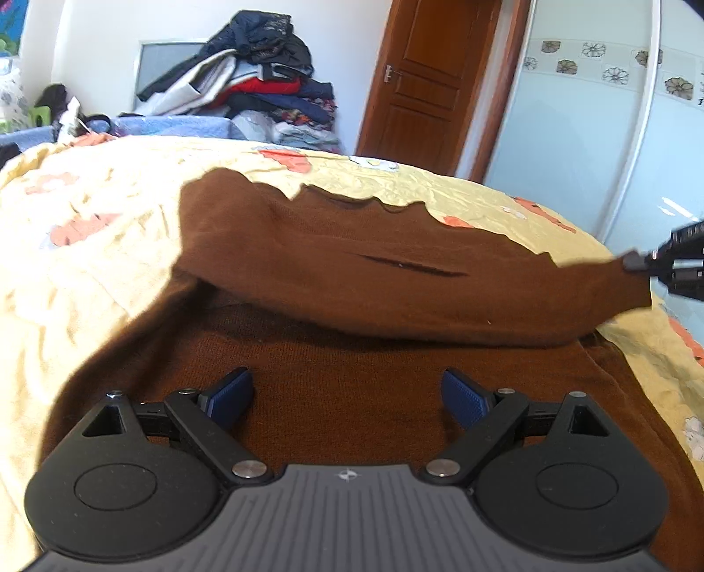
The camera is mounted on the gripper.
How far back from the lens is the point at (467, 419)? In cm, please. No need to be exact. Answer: That's 11 cm.
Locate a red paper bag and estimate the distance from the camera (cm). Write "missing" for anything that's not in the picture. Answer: missing
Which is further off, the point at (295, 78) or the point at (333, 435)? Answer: The point at (295, 78) is further.
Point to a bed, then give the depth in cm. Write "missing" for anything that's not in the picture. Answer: (88, 247), 20 cm
